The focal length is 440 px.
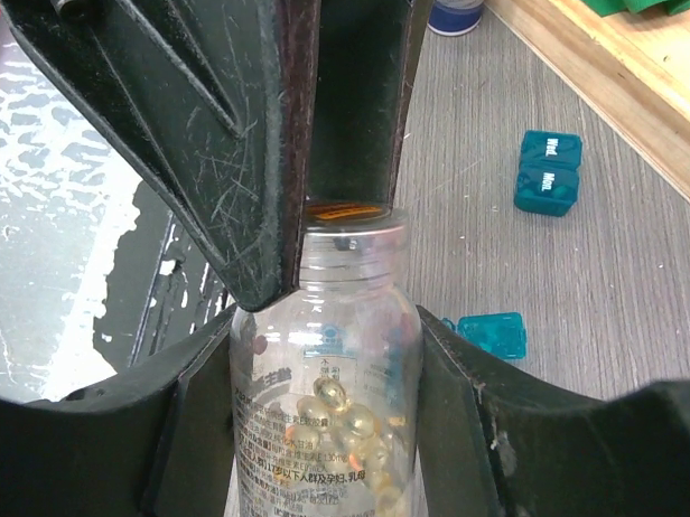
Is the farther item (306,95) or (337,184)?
(337,184)

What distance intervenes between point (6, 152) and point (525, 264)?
487 millimetres

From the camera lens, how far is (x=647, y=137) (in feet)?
1.035

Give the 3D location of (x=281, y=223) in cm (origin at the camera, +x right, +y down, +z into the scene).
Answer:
(-1.2, -0.6, 8.1)

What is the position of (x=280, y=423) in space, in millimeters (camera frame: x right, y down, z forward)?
(-15, 37, 99)

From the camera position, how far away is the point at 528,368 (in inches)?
11.32

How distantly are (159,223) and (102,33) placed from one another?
0.302 meters

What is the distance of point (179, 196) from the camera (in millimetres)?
90

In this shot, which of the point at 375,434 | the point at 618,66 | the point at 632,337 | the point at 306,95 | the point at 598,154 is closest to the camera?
the point at 306,95

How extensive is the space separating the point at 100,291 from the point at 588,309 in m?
0.366

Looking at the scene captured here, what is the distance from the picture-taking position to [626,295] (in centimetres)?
29.6

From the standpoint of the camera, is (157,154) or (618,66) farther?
(618,66)

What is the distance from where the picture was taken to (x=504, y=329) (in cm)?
27.0

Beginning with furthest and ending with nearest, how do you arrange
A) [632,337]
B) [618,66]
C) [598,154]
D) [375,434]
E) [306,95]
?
[598,154], [618,66], [632,337], [375,434], [306,95]

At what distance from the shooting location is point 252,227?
84 mm

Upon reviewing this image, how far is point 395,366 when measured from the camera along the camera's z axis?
3.96 inches

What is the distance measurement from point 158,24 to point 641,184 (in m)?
0.349

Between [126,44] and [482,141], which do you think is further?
[482,141]

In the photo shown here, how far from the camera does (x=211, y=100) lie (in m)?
0.079

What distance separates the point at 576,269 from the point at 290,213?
0.284 m

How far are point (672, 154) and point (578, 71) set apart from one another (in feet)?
0.310

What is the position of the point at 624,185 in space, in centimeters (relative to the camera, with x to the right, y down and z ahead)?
(20.4, -5.3, 32.4)

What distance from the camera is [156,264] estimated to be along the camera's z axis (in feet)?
1.158
